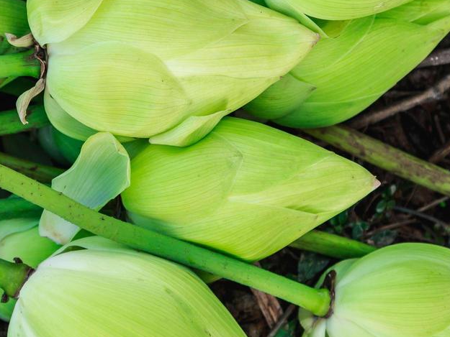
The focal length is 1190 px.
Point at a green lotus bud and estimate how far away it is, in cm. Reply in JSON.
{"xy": [152, 49], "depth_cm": 37.4}
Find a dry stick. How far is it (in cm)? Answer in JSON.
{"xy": [436, 85], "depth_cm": 45.7}
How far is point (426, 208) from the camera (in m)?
0.457
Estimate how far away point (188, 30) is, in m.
0.376
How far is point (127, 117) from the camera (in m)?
0.381
